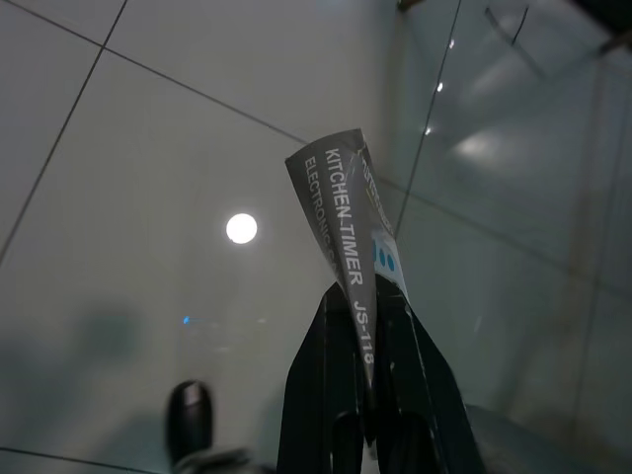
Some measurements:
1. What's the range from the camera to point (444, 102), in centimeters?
87.0 cm
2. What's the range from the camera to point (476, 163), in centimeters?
89.0 cm
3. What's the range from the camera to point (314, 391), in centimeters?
6.9 cm
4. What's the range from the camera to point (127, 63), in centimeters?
63.5 cm
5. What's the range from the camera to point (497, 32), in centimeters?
93.7 cm
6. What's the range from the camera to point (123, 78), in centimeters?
62.9 cm
